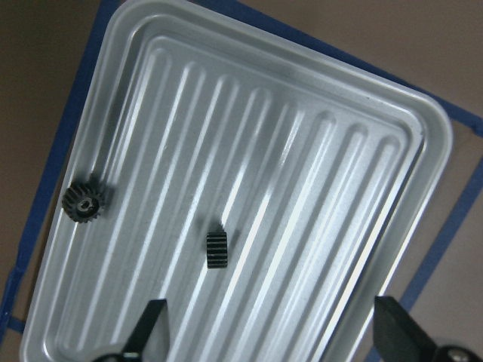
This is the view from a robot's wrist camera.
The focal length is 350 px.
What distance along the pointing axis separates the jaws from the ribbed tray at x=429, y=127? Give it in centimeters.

5.3 cm

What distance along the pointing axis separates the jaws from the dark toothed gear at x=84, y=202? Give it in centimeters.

4.9 cm

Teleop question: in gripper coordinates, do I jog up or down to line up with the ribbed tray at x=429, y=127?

up

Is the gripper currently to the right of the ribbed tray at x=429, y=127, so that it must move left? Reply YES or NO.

NO

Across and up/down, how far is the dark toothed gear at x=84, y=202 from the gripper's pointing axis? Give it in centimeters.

left 10.4 cm and up 4.0 cm

